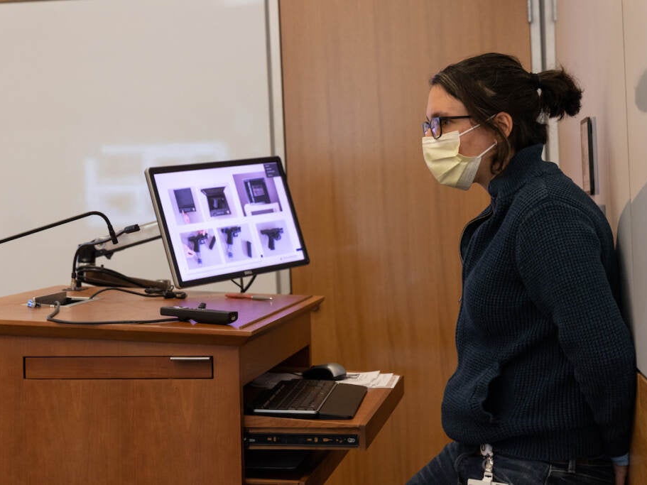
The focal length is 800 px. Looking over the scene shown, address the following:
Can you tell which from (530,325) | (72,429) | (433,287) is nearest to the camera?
(530,325)

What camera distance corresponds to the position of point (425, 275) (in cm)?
299

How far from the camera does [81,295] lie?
7.19ft

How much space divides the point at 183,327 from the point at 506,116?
2.60ft

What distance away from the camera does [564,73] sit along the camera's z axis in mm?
1663

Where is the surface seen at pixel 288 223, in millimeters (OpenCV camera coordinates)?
(-98, -54, 2243)

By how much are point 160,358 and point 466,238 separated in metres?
0.70

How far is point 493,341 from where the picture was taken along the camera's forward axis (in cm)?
148

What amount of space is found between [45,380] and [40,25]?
6.27 ft

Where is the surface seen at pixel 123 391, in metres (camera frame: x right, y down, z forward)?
(-0.43, 0.32, 1.70)

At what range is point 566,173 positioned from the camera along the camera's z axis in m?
2.73

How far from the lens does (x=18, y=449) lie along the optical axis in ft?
5.65

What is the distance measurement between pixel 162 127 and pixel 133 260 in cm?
54

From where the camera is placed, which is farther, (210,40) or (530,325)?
(210,40)

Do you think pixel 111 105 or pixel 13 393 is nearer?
pixel 13 393

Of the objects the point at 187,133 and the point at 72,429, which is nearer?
the point at 72,429

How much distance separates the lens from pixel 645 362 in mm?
1259

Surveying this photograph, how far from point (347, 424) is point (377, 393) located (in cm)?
27

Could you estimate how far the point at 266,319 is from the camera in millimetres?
1816

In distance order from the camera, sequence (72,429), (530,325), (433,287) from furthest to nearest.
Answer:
(433,287), (72,429), (530,325)

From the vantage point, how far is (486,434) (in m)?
1.46

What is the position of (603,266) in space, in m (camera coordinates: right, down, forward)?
(0.48, 0.04, 1.38)

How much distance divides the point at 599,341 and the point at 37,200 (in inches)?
97.9
